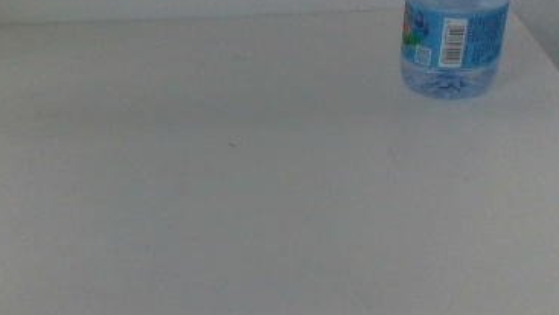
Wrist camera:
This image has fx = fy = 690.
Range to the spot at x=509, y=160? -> 418 millimetres.
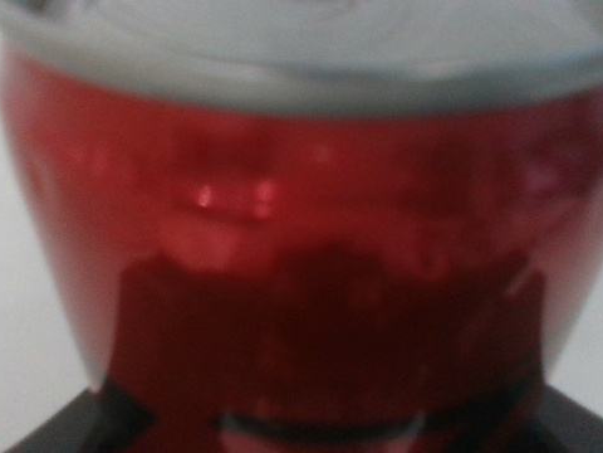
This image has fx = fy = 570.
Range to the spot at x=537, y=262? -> 235 millimetres.
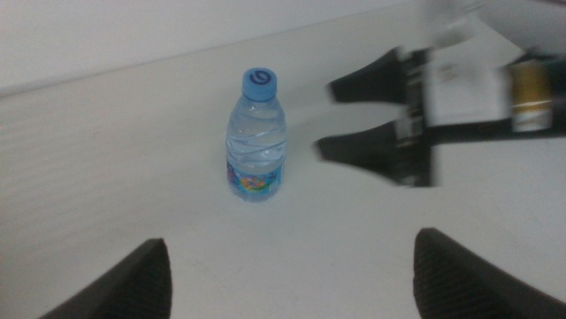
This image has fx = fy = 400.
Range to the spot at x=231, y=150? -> 405 millimetres.
